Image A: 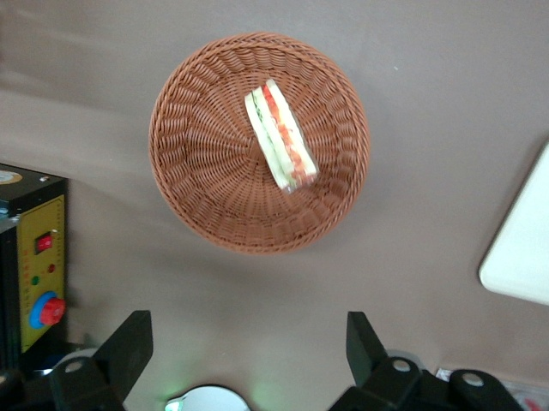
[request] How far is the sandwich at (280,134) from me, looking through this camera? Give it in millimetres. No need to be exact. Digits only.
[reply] 393
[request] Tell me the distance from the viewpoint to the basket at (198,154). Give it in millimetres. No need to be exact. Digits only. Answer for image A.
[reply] 488
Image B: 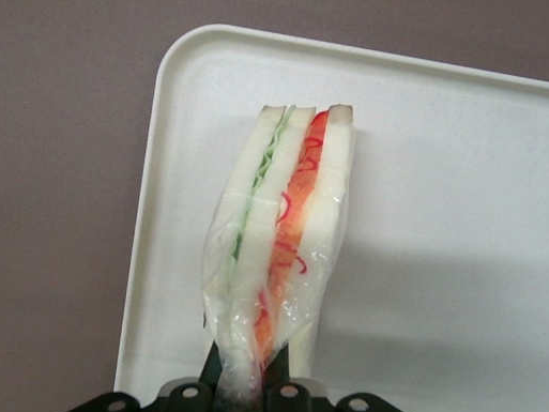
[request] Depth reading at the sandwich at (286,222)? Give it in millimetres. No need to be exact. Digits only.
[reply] 163
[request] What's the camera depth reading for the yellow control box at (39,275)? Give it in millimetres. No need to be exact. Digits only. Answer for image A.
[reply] 491
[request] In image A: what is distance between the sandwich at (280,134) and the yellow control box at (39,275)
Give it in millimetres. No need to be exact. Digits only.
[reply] 415
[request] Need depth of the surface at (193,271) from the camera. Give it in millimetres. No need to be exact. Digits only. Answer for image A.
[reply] 569
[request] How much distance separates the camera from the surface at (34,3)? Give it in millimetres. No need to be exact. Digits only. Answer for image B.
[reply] 245
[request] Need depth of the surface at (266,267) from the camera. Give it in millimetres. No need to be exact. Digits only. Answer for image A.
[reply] 562
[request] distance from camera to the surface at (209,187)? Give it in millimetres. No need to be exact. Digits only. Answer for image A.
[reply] 504
